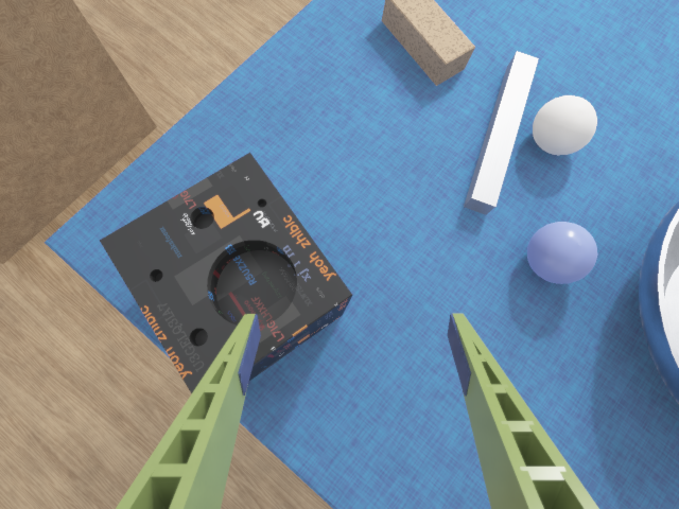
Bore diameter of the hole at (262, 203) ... 0.4cm
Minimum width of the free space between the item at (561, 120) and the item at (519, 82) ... 0.9cm
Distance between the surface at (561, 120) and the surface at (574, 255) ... 9.3cm
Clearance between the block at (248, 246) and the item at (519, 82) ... 11.4cm
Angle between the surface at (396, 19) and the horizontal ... 90°
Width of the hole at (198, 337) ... 0.8cm
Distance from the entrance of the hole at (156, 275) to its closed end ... 0.7cm
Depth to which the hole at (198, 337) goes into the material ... 0.9cm
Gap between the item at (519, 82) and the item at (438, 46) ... 3.1cm
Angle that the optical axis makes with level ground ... 75°
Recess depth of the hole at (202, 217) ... 0.9cm
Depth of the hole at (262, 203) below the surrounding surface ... 0.6cm
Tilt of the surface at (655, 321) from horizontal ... 84°
